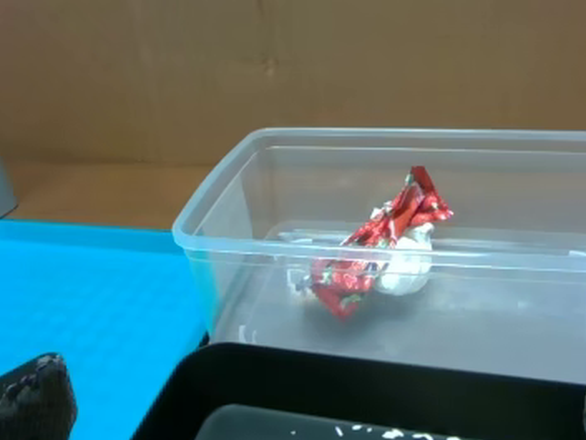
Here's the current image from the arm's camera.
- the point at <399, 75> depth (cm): 56.8
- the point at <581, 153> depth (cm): 39.8
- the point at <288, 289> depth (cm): 31.3
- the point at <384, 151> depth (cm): 43.1
